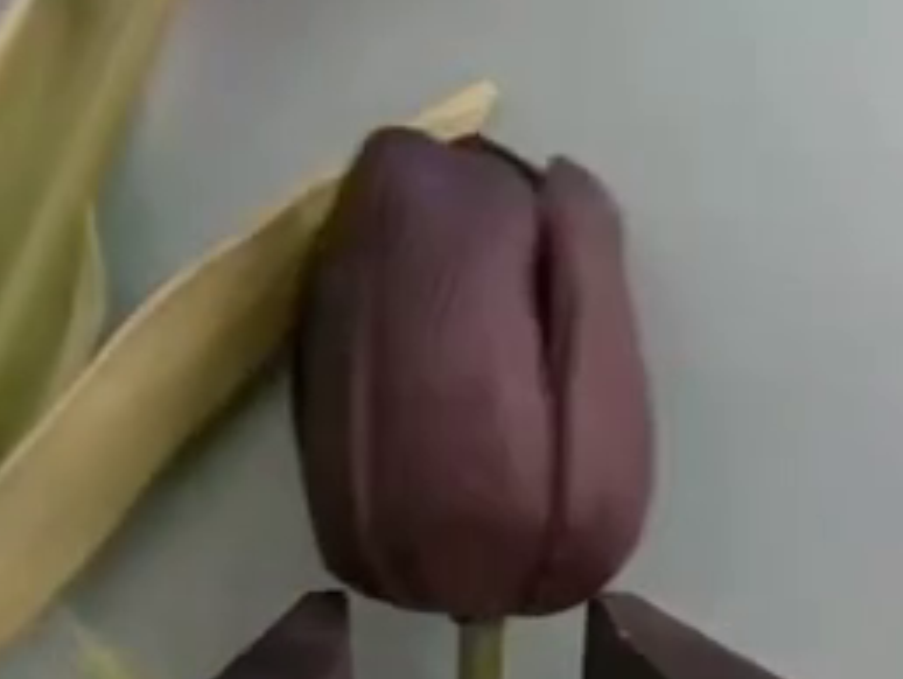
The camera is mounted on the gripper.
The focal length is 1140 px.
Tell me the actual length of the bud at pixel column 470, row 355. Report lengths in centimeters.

4.5 cm

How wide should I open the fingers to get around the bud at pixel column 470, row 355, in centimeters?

3.2 cm

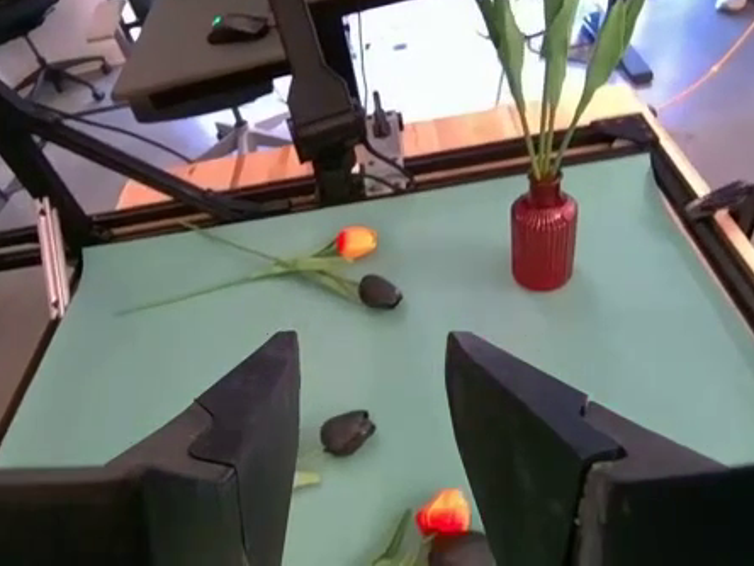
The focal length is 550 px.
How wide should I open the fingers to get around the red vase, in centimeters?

5.5 cm

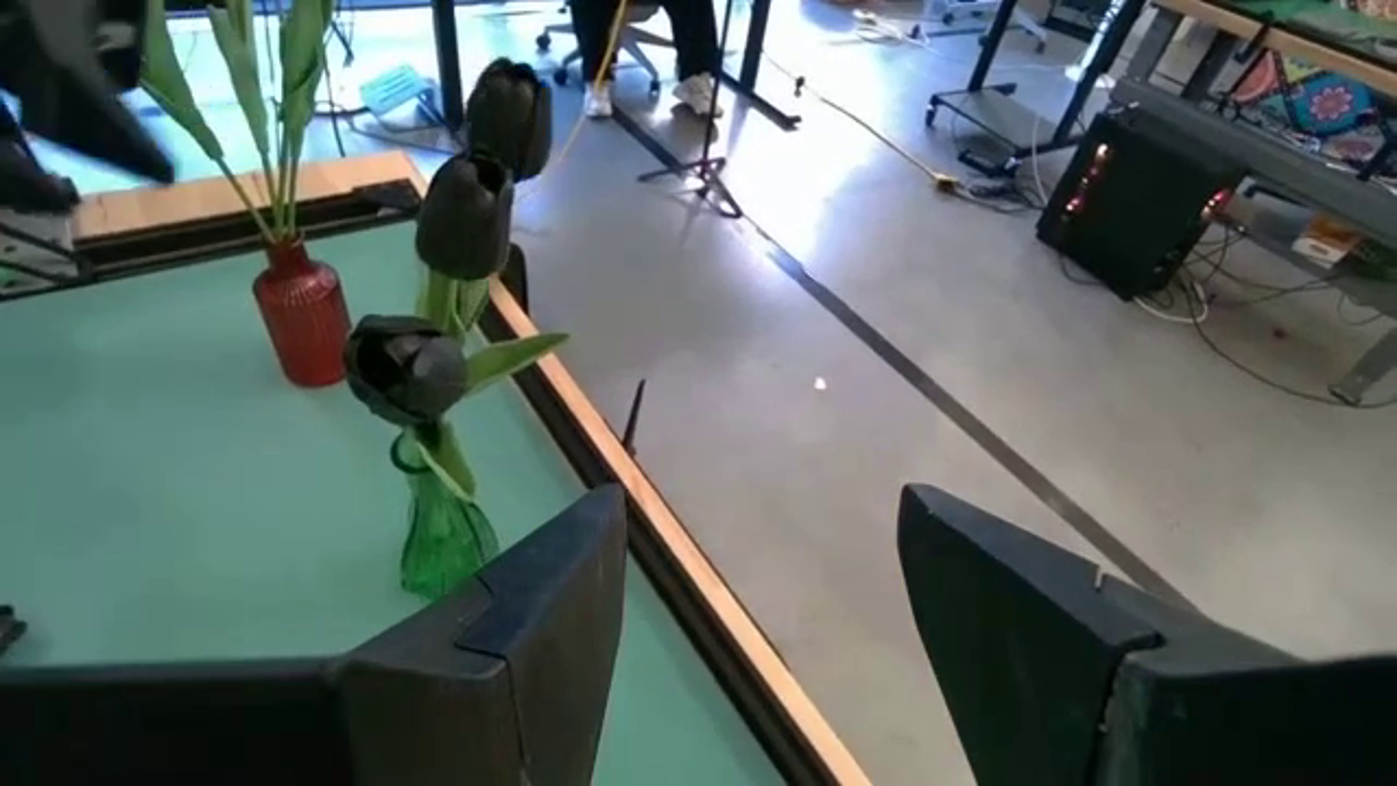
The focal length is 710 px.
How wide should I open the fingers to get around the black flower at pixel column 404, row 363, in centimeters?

3.6 cm

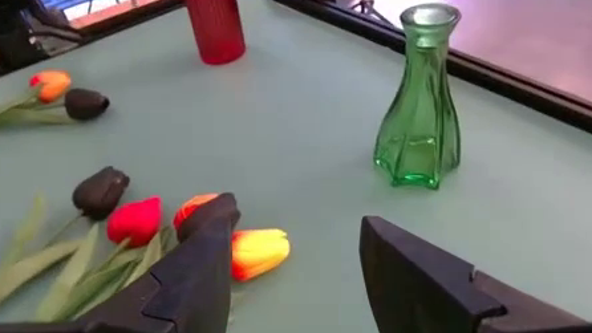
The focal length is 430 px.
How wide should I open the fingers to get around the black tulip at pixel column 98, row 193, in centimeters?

3.1 cm

